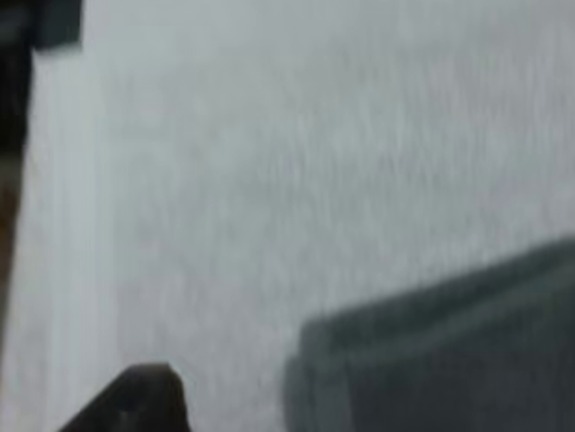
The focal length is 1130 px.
**Question:** Could you figure out which of the folded towel at <507, 425> and the spot at pixel <95, 19> is farther away?
**Answer:** The spot at pixel <95, 19>.

**Question:** Could you figure out which of the spot at pixel <160, 121> and the spot at pixel <447, 323> is farther away?
**Answer:** The spot at pixel <160, 121>.

**Question:** Could you figure out which of the spot at pixel <360, 193> and the spot at pixel <574, 292> is farther away?
**Answer:** The spot at pixel <360, 193>.

**Question:** The spot at pixel <43, 353> — depth in metres?
**Answer:** 0.531 m.

**Question:** The folded towel at <507, 425> to the spot at pixel <433, 266>, how far in metres?
**Answer:** 0.089 m.

**Question:** Find the distance between the spot at pixel <433, 266> and the camera. I need it in metres.
**Answer:** 0.500 m.

**Question:** Straight-line distance, the spot at pixel <43, 353> to the spot at pixel <360, 193> in metres?
**Answer:** 0.161 m.

